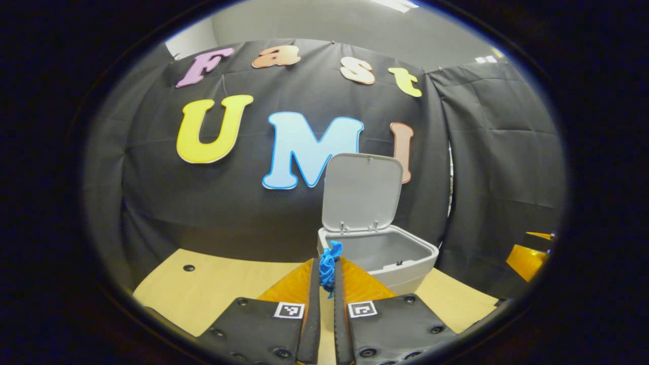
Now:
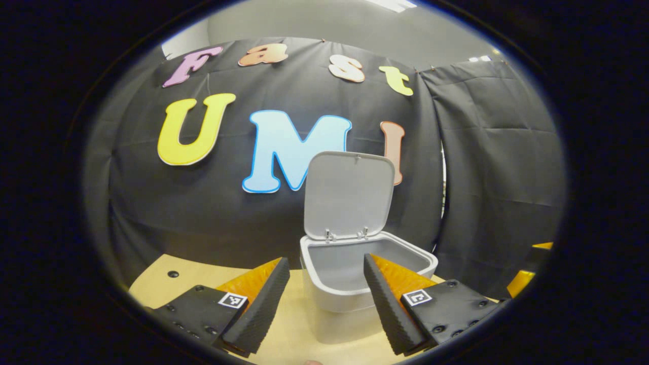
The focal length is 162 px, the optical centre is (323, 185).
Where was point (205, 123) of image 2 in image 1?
[225, 123]
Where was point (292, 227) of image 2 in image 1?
[309, 220]
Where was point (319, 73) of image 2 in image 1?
[331, 76]
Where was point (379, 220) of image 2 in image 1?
[388, 215]
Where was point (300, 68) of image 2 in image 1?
[313, 70]
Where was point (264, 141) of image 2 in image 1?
[282, 141]
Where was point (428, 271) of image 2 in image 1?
[427, 261]
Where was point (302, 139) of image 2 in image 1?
[318, 139]
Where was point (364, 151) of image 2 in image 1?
[375, 151]
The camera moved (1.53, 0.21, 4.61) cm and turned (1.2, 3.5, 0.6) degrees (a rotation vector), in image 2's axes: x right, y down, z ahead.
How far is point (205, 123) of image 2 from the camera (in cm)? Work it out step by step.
Match in image 1: (225, 123)
Lens distortion: too large to triangulate
Depth: about 41.9 cm
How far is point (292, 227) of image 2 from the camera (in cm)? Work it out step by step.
Match in image 1: (309, 220)
Lens distortion: too large to triangulate
Depth: about 53.7 cm
